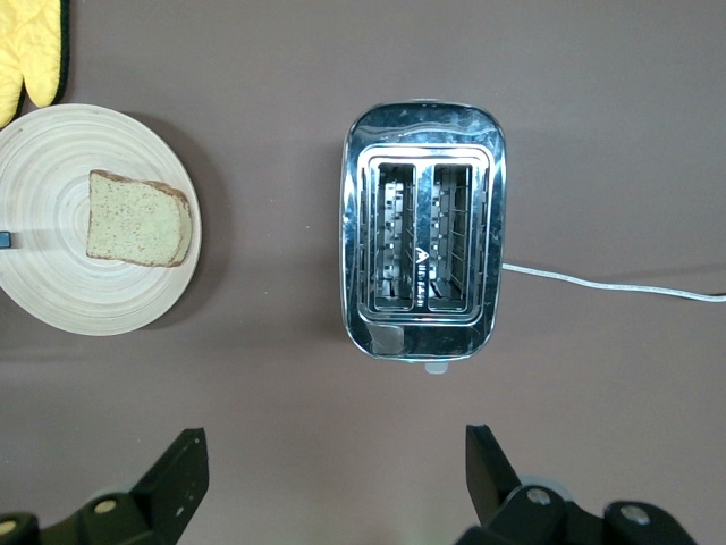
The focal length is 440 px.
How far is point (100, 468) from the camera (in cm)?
67.6
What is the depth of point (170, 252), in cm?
57.0
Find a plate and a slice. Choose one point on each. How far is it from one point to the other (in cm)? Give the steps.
Plate: at (79, 294), depth ~ 60.9 cm
Slice: at (140, 224), depth ~ 57.0 cm
Difference in the image plane ~ 14.1 cm
Depth difference = 60.9 - 57.0 = 3.9 cm
Straight-line distance = sqrt(difference in the image plane**2 + depth difference**2) = sqrt(14.1**2 + 3.9**2) = 14.6 cm
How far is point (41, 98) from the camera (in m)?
0.57
